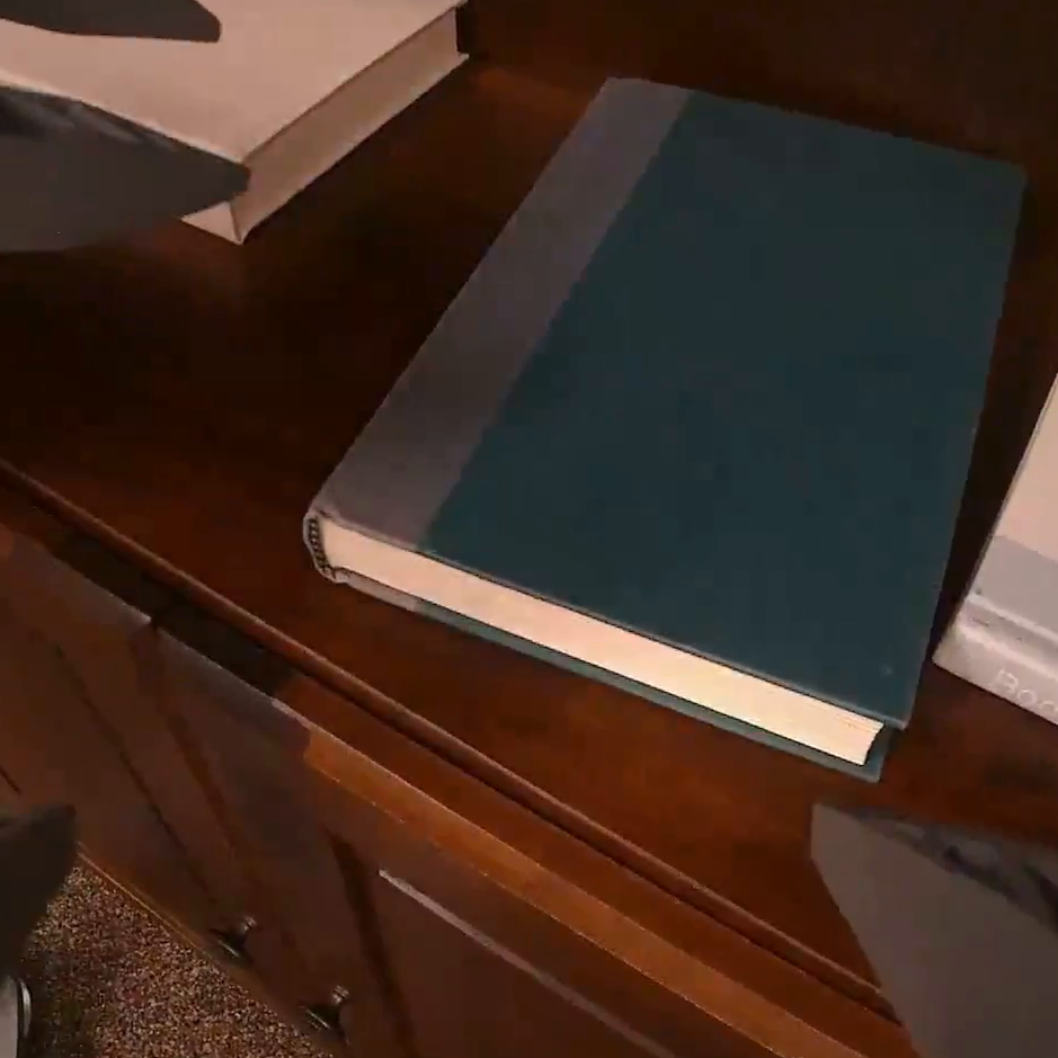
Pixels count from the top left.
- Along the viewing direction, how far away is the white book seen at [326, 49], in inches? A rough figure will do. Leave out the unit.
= 17
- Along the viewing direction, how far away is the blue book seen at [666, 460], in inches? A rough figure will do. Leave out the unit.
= 12
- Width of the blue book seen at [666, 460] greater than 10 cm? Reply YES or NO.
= YES.
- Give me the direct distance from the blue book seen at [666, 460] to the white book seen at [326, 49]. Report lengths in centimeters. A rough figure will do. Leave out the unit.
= 25
